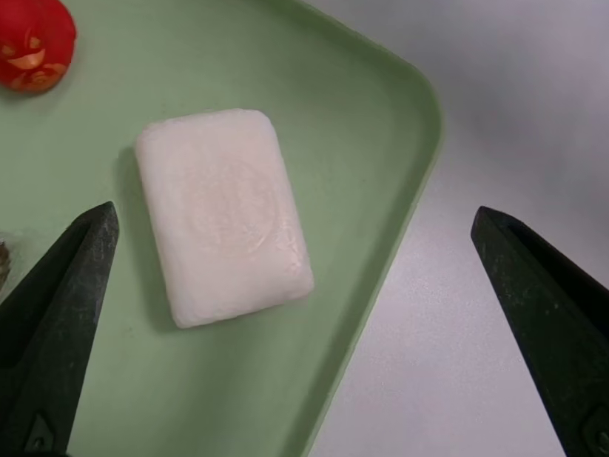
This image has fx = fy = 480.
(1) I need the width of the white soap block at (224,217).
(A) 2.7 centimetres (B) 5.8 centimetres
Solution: (B)
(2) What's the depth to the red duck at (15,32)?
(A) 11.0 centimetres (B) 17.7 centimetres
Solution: (B)
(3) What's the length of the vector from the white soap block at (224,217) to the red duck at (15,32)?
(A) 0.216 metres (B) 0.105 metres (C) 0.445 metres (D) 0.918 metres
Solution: (B)
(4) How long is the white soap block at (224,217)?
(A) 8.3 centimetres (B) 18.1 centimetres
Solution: (A)
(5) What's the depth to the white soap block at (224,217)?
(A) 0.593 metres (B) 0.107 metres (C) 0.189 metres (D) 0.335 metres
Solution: (C)
